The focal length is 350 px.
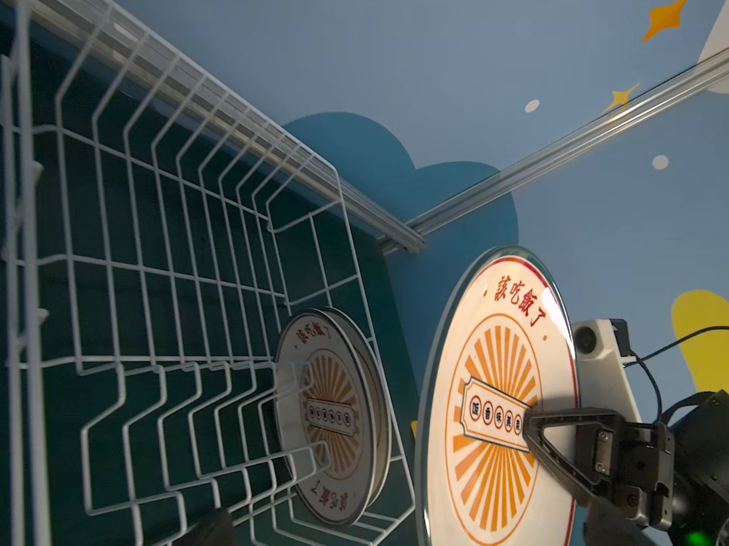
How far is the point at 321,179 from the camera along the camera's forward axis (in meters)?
0.559

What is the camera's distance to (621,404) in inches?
9.70

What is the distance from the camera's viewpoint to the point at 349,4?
1.343 ft

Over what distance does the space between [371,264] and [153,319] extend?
0.503 metres

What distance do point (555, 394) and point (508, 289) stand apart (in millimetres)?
101

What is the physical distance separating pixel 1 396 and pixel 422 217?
737mm

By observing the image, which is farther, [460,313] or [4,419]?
[4,419]

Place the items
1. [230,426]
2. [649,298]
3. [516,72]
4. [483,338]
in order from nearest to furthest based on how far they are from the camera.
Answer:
[483,338]
[230,426]
[516,72]
[649,298]

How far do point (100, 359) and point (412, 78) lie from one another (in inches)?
18.22

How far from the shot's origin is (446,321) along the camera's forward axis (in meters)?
0.144

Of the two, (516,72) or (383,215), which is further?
(383,215)

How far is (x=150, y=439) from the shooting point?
0.302 meters

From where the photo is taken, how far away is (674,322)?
0.572m

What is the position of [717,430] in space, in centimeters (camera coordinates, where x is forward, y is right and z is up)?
(23.4, 28.1, -11.5)

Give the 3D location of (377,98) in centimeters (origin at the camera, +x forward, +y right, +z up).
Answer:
(52.7, 2.2, 22.4)

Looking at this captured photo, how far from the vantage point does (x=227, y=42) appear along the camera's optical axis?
1.366 feet

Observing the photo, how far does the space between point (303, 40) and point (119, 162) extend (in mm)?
223

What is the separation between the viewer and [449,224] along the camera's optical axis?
33.43 inches

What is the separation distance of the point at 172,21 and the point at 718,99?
0.847 m

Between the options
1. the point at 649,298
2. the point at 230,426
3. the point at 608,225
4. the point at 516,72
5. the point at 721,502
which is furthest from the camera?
the point at 608,225

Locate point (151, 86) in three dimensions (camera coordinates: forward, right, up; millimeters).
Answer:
(375, -192, 157)

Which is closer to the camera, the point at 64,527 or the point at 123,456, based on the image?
the point at 64,527

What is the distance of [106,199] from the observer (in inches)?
14.03
